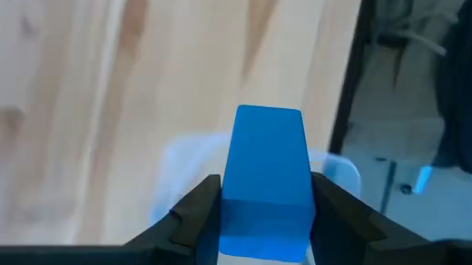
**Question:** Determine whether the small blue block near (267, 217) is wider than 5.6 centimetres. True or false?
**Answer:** False.

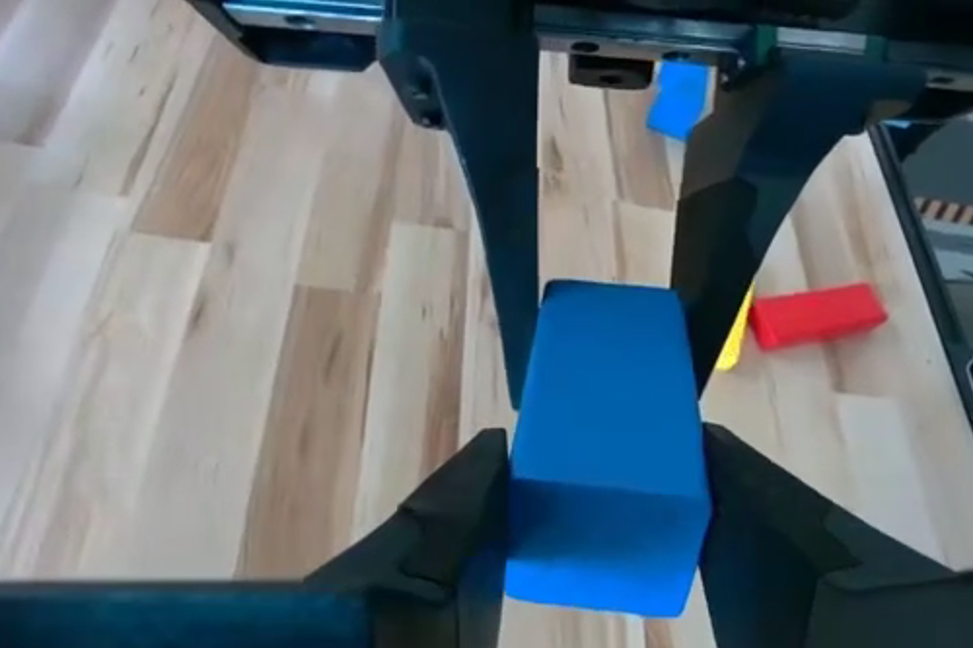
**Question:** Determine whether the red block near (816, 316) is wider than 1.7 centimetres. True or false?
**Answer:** True.

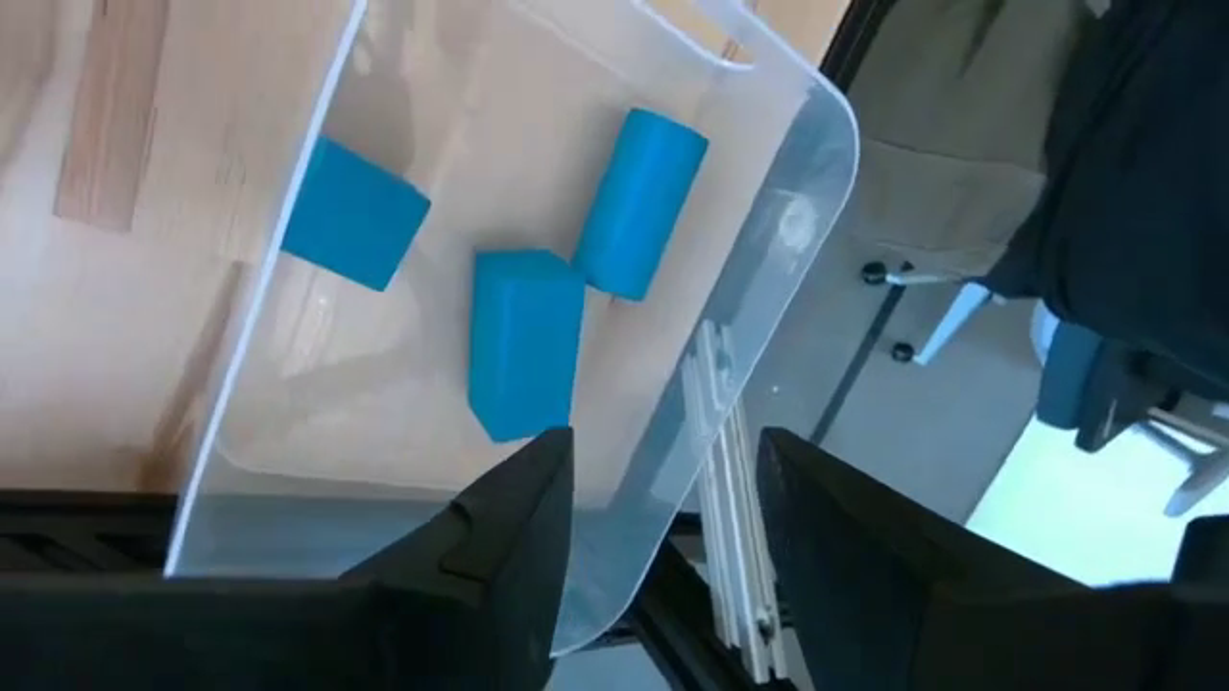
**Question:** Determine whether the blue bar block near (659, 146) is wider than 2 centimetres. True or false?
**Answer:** True.

